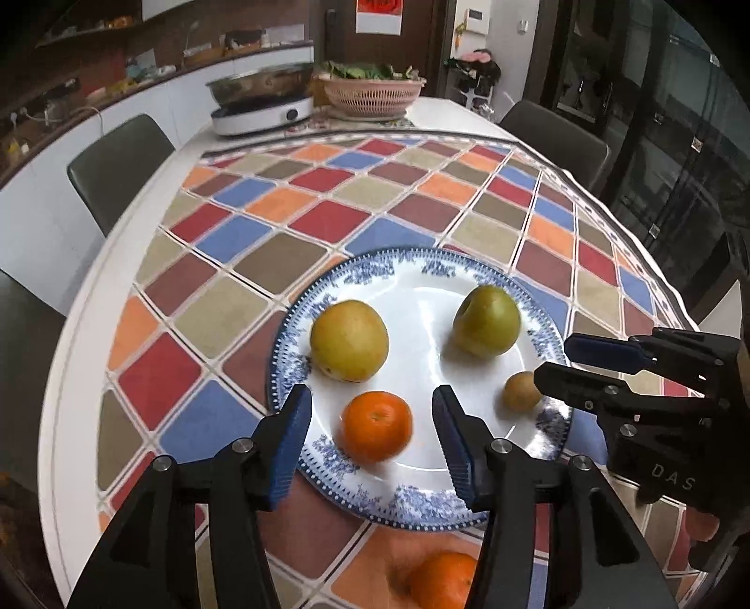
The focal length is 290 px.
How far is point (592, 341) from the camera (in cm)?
13.3
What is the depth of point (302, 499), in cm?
14.1
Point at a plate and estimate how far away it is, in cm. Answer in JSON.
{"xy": [426, 503], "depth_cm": 13.3}
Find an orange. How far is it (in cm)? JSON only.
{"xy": [376, 426], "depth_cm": 13.8}
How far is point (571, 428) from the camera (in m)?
0.166
